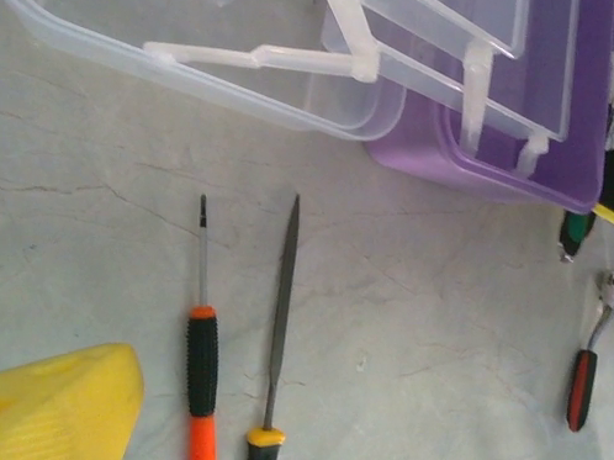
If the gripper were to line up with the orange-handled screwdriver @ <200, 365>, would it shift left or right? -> Left.
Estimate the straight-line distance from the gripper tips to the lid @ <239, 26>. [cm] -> 19.4 cm.
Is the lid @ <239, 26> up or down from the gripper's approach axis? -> Up.
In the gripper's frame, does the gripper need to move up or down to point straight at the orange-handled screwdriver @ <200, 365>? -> Down.
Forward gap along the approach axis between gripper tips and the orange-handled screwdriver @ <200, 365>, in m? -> 0.086 m.
